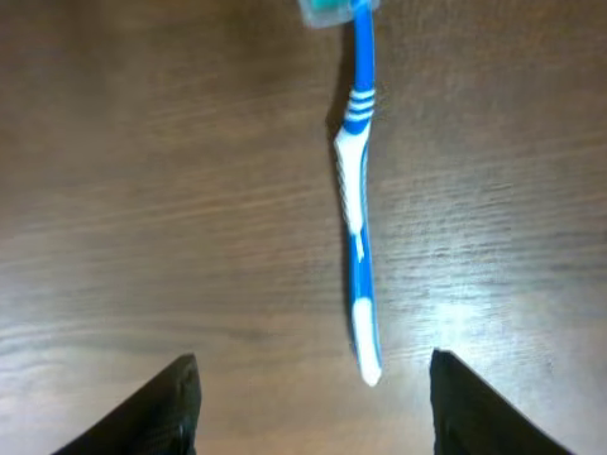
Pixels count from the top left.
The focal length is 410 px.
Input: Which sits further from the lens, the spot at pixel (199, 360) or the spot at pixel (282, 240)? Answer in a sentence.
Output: From the camera's viewpoint, the farther of the spot at pixel (282, 240) and the spot at pixel (199, 360) is the spot at pixel (199, 360).
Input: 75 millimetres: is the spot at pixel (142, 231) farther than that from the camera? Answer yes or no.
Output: Yes.
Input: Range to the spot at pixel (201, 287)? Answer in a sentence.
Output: In this image, the depth of the spot at pixel (201, 287) is roughly 180 millimetres.
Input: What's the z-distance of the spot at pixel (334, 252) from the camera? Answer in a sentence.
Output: Measured from the camera, the spot at pixel (334, 252) is 172 millimetres away.
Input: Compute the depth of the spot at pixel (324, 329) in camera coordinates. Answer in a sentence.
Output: The spot at pixel (324, 329) lies at roughly 189 millimetres from the camera.
